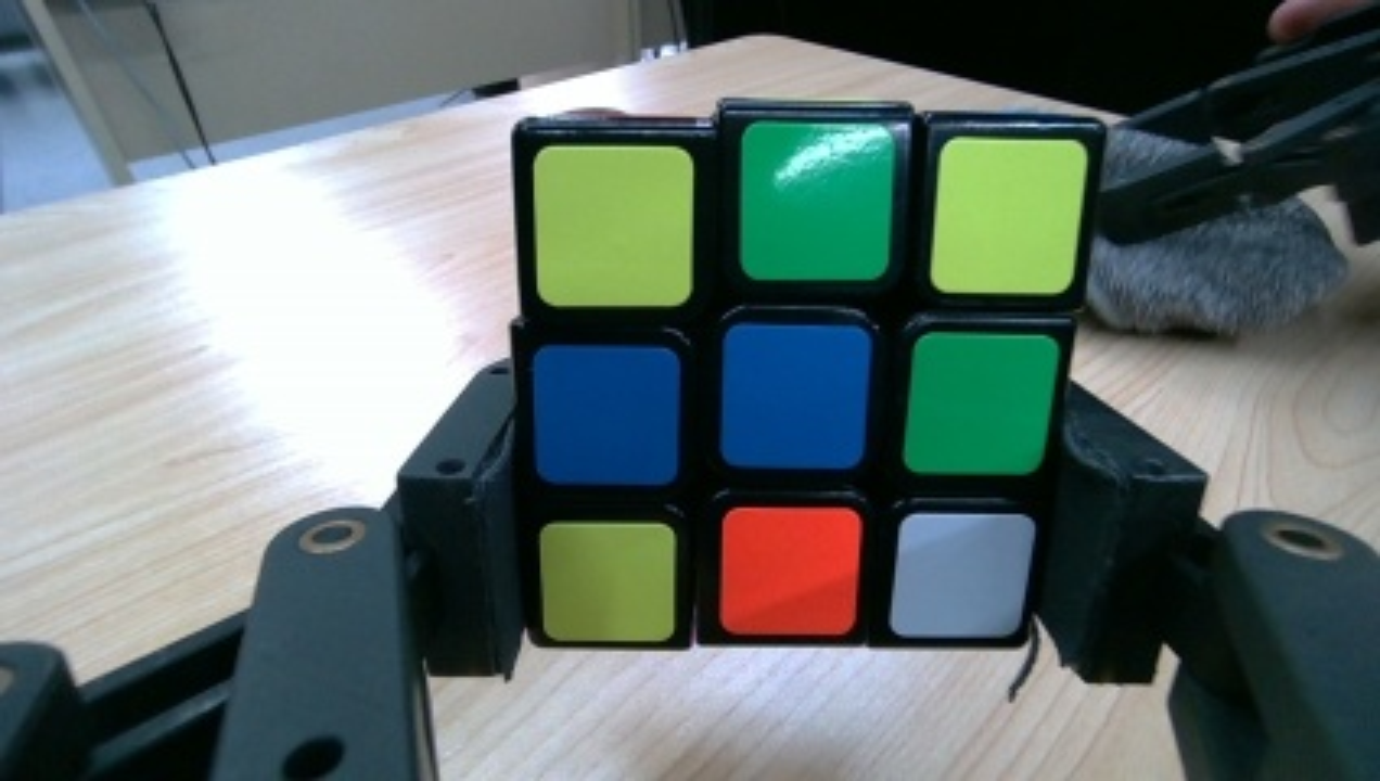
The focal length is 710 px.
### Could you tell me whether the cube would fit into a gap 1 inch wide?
No

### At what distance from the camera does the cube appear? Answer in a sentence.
It's roughly 3.2 inches from the lens.

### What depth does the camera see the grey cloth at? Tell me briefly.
Depth: 9.6 inches.

